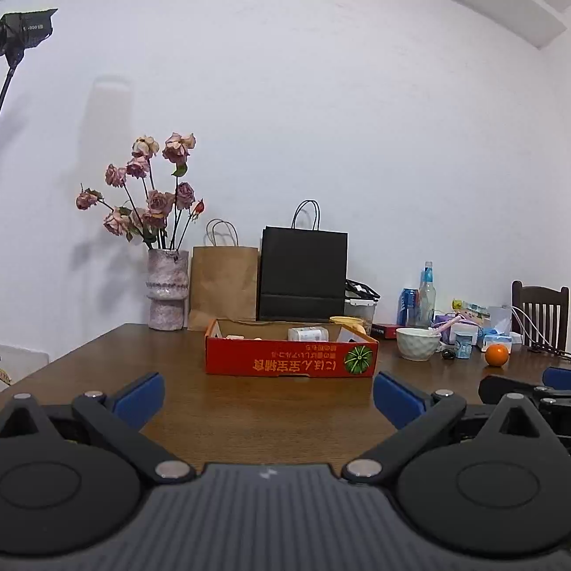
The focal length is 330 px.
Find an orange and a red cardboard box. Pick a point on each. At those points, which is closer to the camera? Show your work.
Orange: at (496, 353), depth ≈ 66.1 cm
Red cardboard box: at (350, 355), depth ≈ 59.8 cm
Depths: 59.8 < 66.1
Closer to the camera: red cardboard box
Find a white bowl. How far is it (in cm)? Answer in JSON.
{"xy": [416, 344], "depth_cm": 72.3}
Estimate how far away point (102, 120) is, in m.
0.968
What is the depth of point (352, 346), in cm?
59.6
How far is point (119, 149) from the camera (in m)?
0.986
